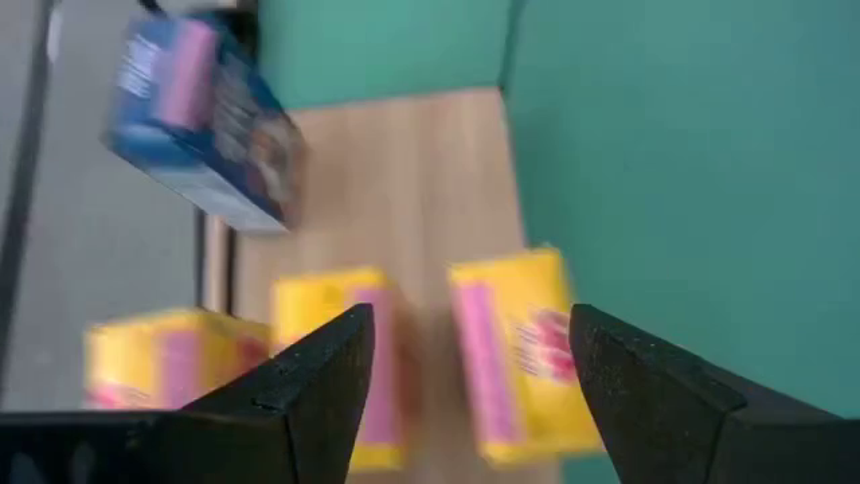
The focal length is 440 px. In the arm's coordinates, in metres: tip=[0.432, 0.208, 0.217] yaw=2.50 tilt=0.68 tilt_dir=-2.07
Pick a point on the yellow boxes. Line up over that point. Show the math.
Yellow boxes: at (518, 352)
Spot straight below the gripper: (478, 341)
Error right in the image ≈ 0.013 m
Error up in the image ≈ -0.004 m
Image right, in the arm's axes = (cos(yaw), sin(yaw)) = (cos(2.50), sin(2.50)) = (-0.801, 0.598)
Image up, in the arm's axes = (-sin(yaw), cos(yaw)) = (-0.598, -0.801)
Move = error right × image right + error up × image up = 0.013 × (-0.801, 0.598) + (-0.004) × (-0.598, -0.801) = (-0.008, 0.011) m
New position = tip + move = (0.432, 0.208) + (-0.008, 0.011) = (0.424, 0.219) m
Distance to move = √((-0.008)² + 0.011²) = 0.014 m
Lined up already (within 0.02 m)? 0.014 < 0.02, so yes
